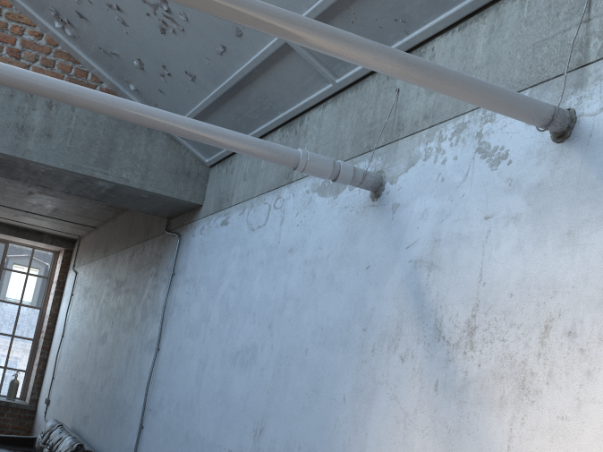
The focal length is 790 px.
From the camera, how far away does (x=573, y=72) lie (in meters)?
2.85

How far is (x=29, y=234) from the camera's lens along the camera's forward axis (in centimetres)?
1413

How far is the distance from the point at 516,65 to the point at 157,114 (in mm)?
1523

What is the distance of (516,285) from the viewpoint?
9.34 ft

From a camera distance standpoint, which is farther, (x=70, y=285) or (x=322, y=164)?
(x=70, y=285)

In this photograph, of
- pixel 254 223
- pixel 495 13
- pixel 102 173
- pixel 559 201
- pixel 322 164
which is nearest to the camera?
pixel 559 201

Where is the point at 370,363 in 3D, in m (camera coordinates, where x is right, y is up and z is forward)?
(0.31, -0.63, 3.63)

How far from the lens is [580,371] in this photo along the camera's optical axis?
248cm

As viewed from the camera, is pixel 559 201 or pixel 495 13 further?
pixel 495 13

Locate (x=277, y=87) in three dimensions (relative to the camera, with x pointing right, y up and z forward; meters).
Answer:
(-0.15, 0.90, 5.13)

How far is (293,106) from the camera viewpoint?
5196 mm

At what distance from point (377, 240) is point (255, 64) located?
1.70m

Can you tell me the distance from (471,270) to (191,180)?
4.14 metres

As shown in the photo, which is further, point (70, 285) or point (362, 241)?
point (70, 285)

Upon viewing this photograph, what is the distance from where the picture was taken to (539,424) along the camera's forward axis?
2584 mm

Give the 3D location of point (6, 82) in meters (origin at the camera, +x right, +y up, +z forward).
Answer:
(-1.24, 0.60, 3.27)

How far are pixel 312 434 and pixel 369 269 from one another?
0.89 meters

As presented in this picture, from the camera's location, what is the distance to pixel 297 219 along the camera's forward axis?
15.9ft

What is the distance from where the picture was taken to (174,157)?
6840mm

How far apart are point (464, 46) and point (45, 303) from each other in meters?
12.8

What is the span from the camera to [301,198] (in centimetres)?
488

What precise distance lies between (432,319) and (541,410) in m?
0.75

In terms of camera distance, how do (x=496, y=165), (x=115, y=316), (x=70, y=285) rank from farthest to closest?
(x=70, y=285) → (x=115, y=316) → (x=496, y=165)
